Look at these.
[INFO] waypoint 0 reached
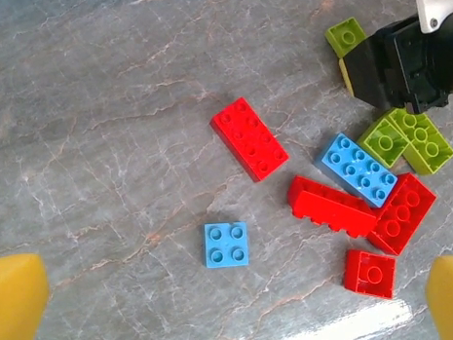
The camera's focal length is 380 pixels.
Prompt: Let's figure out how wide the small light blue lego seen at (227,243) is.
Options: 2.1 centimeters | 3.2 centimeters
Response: 3.2 centimeters

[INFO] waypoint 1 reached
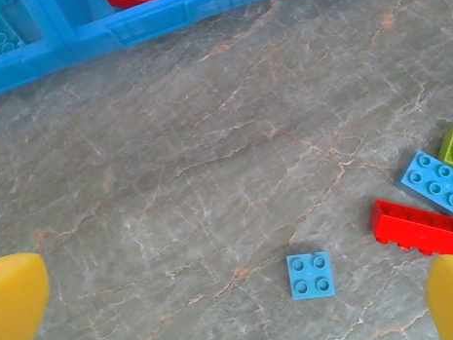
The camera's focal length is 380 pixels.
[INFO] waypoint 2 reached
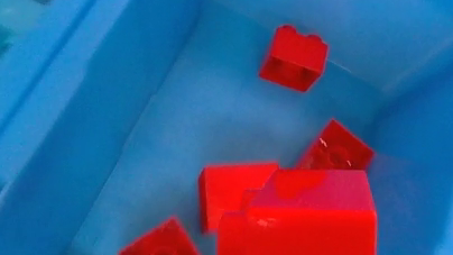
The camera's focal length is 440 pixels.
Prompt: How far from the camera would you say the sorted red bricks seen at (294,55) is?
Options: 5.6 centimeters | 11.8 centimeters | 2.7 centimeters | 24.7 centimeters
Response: 24.7 centimeters

